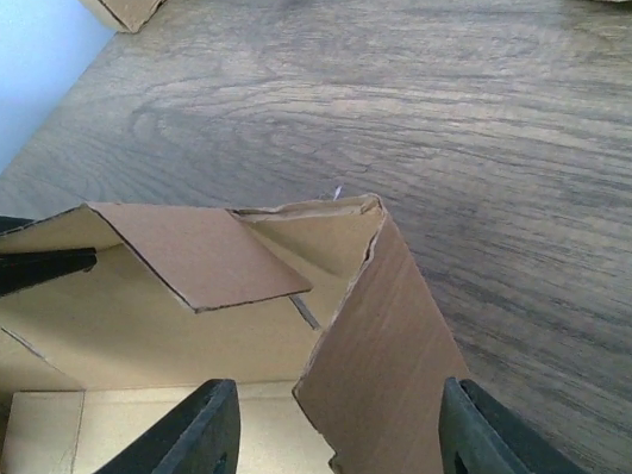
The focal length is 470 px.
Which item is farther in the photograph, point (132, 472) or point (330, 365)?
point (330, 365)

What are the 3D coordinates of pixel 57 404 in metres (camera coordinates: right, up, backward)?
(-0.148, -0.096, -0.269)

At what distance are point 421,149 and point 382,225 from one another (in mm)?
141

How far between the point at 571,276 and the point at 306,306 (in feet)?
0.34

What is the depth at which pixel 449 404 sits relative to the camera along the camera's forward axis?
0.286 ft

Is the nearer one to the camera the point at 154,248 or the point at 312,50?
the point at 154,248

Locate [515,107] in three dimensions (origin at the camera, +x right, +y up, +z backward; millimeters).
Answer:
(100, 65, -228)

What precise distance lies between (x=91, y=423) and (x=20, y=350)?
0.06 metres

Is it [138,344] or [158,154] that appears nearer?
[138,344]

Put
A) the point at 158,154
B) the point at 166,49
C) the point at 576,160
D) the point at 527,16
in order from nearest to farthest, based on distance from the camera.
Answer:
the point at 576,160 → the point at 527,16 → the point at 158,154 → the point at 166,49

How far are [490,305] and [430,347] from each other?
0.07m

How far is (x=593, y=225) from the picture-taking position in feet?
0.59

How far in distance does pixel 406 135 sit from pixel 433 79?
41mm

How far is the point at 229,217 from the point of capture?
14.2 centimetres

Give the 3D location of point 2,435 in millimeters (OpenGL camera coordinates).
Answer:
(-191, -121, -287)

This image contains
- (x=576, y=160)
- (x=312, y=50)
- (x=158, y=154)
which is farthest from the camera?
(x=158, y=154)

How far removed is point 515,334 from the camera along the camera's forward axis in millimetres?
176

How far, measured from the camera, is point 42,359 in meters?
0.24

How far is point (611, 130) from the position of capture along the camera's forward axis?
0.643 ft

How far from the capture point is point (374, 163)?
0.26 meters

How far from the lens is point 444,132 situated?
24.5 cm

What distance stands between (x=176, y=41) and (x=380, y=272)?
1.552 feet

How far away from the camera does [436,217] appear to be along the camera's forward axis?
0.22 meters
